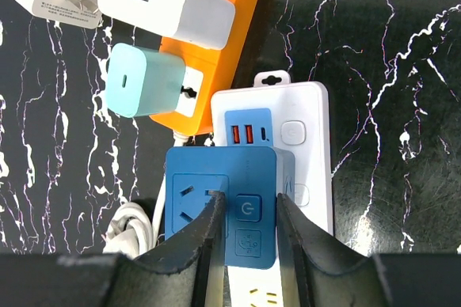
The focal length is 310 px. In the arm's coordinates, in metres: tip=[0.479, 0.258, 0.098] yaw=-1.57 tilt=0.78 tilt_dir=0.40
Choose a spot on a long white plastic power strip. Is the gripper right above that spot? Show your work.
Long white plastic power strip: at (313, 173)
Where the gripper would land: (252, 201)
Gap right in the picture ≈ 0.017 m
Gap up in the picture ≈ 0.002 m
Picture right, in the arm's axes = (cos(yaw), sin(yaw)) = (cos(-1.57), sin(-1.57)) = (0.001, -1.000)
Picture up, in the arm's axes = (-sin(yaw), cos(yaw)) = (1.000, 0.001)
Move = gap right × picture right + gap up × picture up = 0.017 × (0.001, -1.000) + 0.002 × (1.000, 0.001) = (0.002, -0.017) m
New position = tip + move = (0.479, 0.258) + (0.002, -0.017) = (0.481, 0.241) m
Length of the move = √(0.002² + (-0.017)²) = 0.017 m
Lined up (within 0.02 m)? 0.017 < 0.02, so yes
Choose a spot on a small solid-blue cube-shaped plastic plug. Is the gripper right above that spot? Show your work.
Small solid-blue cube-shaped plastic plug: at (190, 177)
Where the gripper would land: (252, 201)
Gap right in the picture ≈ -0.032 m
Gap up in the picture ≈ 0.010 m
Picture right, in the arm's axes = (cos(yaw), sin(yaw)) = (cos(-1.57), sin(-1.57)) = (0.001, -1.000)
Picture up, in the arm's axes = (-sin(yaw), cos(yaw)) = (1.000, 0.001)
Move = gap right × picture right + gap up × picture up = -0.032 × (0.001, -1.000) + 0.010 × (1.000, 0.001) = (0.010, 0.032) m
New position = tip + move = (0.479, 0.258) + (0.010, 0.032) = (0.489, 0.290) m
Length of the move = √(0.010² + 0.032²) = 0.034 m
Lined up (within 0.02 m)? 0.034 ≥ 0.02, so no
